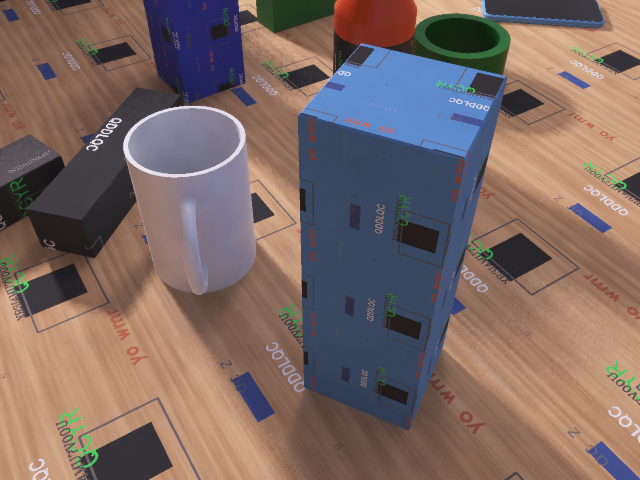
The range from the camera to the mug near (x=193, y=193) is 0.400 m.
Looking through the camera, the box near (x=95, y=182) is about 0.492 m away.
In this photo, of pixel (x=628, y=105) and pixel (x=432, y=179), the more distant one is pixel (x=628, y=105).
